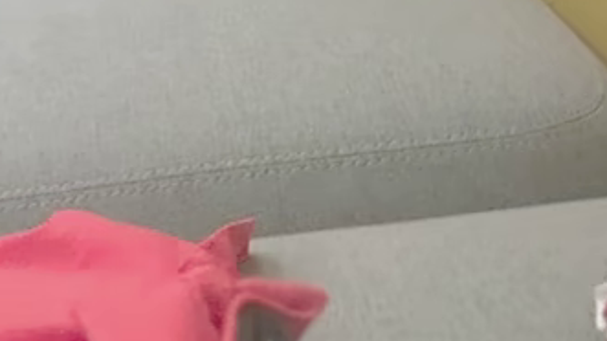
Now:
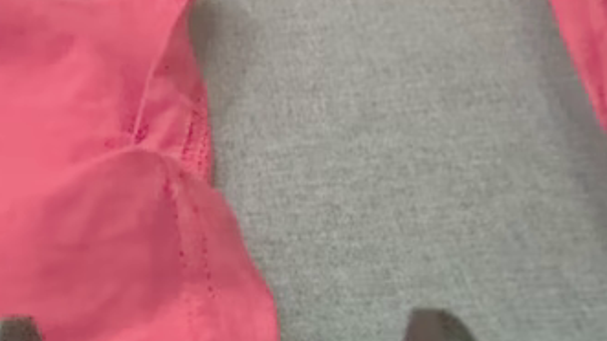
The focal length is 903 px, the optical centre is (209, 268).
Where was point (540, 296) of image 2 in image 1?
out of view
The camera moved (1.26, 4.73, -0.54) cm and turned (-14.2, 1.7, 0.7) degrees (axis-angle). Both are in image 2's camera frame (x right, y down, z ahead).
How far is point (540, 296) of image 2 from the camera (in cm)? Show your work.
Same point in image 1: out of view, so can't triangulate
Depth: about 17.7 cm
